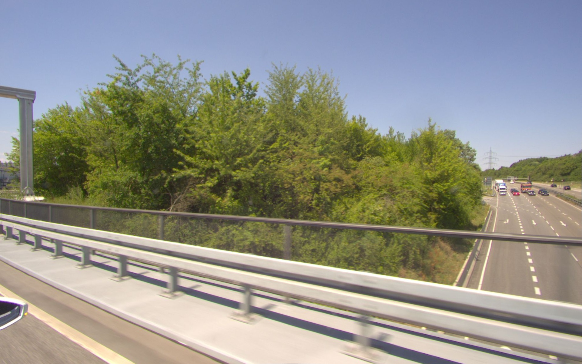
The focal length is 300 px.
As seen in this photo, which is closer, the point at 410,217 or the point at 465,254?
the point at 410,217

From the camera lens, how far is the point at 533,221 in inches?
1976

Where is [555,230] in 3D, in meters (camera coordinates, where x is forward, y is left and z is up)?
(42.44, -37.67, -5.87)

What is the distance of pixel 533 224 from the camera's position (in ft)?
158

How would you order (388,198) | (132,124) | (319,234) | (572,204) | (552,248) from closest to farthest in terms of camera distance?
(132,124), (319,234), (388,198), (552,248), (572,204)

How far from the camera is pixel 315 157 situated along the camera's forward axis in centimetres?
1769

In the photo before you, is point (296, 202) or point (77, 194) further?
point (77, 194)

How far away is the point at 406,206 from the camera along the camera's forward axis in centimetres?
2199

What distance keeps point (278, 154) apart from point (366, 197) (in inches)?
288

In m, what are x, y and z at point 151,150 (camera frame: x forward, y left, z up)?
(15.71, 7.39, 1.86)

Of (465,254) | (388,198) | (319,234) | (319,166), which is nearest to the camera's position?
(319,234)

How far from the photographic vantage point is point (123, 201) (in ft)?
58.3

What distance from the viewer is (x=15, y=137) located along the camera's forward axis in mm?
22920

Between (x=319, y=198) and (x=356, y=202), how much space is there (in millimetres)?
4076

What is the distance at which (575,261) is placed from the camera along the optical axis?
27994 millimetres

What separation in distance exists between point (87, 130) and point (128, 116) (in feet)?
19.3

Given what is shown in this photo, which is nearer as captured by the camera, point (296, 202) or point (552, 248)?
point (296, 202)

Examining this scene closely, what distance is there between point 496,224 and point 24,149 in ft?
197

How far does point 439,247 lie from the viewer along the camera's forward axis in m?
25.8

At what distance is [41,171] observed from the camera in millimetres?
25171

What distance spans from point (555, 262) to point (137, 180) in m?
36.0

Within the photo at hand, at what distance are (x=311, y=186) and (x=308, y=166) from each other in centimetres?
322

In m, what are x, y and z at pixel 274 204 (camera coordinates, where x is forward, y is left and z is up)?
(20.91, 1.16, -1.17)
